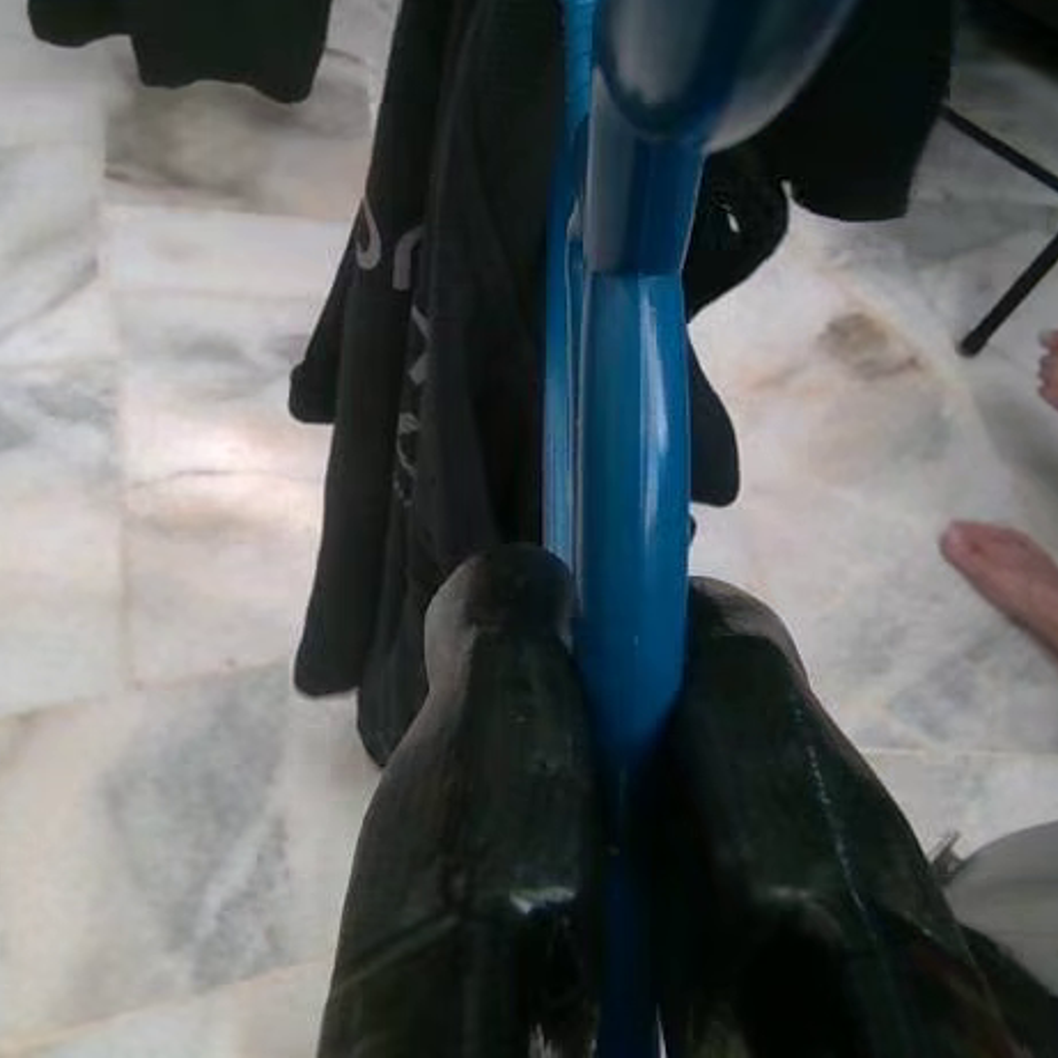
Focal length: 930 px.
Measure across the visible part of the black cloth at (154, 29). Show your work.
Actual size ≈ 32.4 cm
Edge pixels: (35, 29), (324, 29)
Apparent size = 324 - 35 = 289 px
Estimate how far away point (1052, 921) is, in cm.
34.7
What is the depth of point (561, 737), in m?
0.06
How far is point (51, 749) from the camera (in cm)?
77.9
